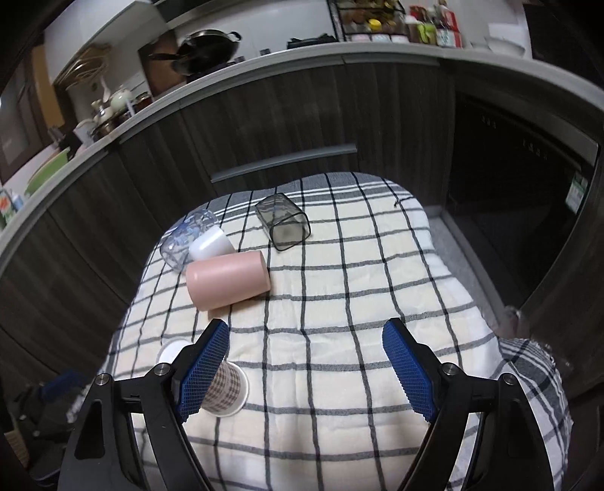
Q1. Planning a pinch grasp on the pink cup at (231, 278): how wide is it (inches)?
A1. 2.6

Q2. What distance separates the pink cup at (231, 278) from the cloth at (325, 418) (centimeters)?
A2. 20.1

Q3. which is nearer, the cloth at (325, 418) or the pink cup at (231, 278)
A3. cloth

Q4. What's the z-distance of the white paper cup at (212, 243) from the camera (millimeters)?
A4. 342

